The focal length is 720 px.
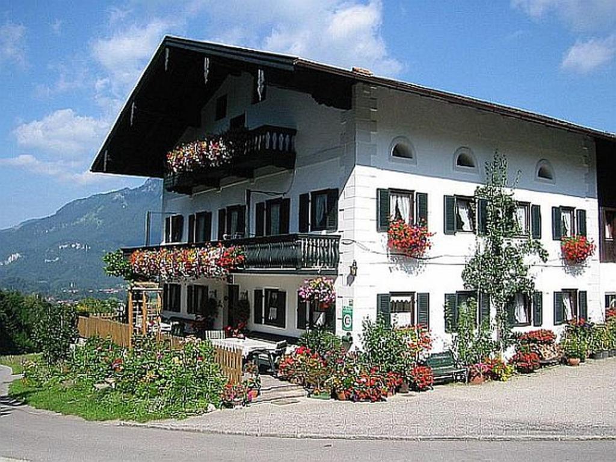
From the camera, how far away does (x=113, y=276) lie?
2675 cm

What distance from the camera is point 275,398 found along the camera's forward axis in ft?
50.3

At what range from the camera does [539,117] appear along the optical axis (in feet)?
63.4

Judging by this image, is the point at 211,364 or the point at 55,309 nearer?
the point at 211,364

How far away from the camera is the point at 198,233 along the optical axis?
2597 centimetres

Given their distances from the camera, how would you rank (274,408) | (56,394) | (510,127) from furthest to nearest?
(510,127), (56,394), (274,408)

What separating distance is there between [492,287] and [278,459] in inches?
437

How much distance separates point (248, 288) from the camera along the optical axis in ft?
73.2

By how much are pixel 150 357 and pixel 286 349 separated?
13.4 feet

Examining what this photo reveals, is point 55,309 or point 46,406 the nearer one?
point 46,406

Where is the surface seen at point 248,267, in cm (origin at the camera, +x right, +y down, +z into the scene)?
(-157, 96, 1903)

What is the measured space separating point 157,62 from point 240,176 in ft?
14.1

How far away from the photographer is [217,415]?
13.7m

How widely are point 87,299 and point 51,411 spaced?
17.8 m

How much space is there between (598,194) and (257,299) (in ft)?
38.1

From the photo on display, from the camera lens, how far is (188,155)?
22250 mm

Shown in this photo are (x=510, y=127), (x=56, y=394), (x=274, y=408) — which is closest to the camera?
(x=274, y=408)

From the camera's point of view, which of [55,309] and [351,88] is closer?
[351,88]

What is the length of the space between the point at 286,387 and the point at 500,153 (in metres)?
9.13

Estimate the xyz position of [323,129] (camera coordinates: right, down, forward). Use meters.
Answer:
(0.40, -2.63, 18.67)

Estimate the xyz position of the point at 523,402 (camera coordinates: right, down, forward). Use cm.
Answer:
(456, 362, 1530)

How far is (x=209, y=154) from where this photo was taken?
69.3 feet

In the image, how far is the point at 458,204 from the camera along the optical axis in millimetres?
19500
